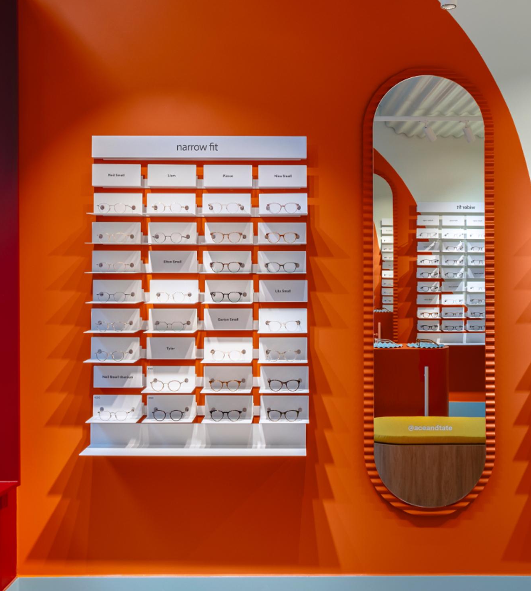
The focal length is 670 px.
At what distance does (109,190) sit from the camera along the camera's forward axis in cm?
314

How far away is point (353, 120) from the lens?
129 inches

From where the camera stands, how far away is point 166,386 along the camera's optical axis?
3.12m

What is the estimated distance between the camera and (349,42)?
3.25m

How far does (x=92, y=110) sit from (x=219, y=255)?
94 centimetres

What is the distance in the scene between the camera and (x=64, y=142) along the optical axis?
10.3 ft

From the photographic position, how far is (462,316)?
3320 mm

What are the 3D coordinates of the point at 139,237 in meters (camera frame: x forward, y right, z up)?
(3.12, -0.61, 0.28)

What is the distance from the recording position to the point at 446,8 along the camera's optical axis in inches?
108

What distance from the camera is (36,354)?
314cm

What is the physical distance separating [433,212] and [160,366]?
1.51 meters

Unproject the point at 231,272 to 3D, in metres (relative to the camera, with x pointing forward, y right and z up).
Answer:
(3.16, -0.17, 0.11)

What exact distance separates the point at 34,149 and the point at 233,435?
1.67 m

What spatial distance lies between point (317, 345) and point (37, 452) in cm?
146

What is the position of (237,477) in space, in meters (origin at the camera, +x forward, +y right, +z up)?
(3.27, -0.14, -0.89)

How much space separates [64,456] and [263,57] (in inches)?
85.2

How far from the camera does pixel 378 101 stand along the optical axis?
3.23 metres

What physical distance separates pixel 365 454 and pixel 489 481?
2.08 ft
